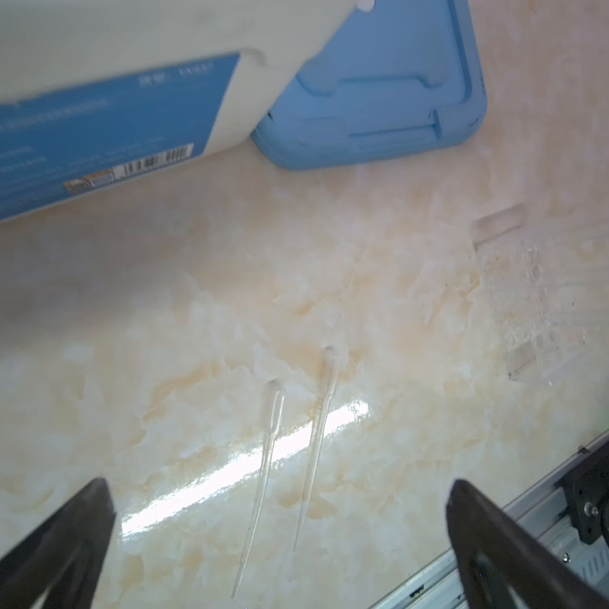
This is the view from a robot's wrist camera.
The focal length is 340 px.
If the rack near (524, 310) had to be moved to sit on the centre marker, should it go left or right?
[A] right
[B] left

[B] left

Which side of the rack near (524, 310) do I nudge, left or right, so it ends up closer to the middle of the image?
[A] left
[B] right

[B] right

